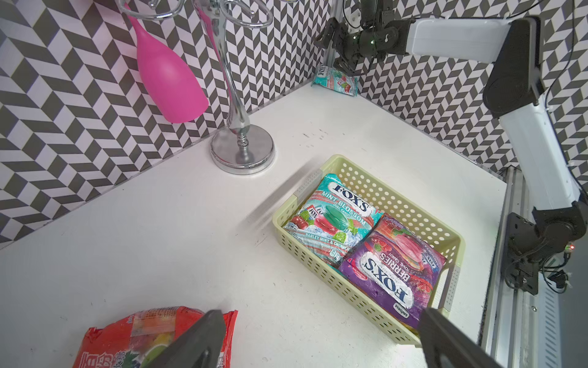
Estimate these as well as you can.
the pale green basket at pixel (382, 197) lateral side relative to the gripper	right
sideways alignment to the purple candy bag at pixel (395, 265) (millimetres; use signs: + is right)	+137
the purple candy bag at pixel (395, 265) depth along approach from the jaw tips (millimetres)	189
wrist-cam end effector alignment to the red candy bag at pixel (127, 344) (millimetres; use signs: + is right and down)	[-221, +172]
